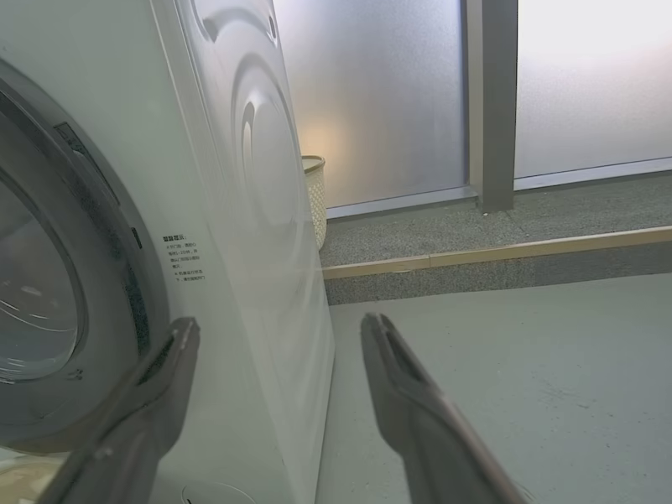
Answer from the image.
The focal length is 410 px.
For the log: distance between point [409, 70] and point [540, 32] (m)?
0.350 m
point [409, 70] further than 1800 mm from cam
no
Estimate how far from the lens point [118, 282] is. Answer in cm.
36.2 cm
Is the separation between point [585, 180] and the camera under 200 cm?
yes
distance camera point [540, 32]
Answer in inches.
47.4 in
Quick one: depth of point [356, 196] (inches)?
56.4 in
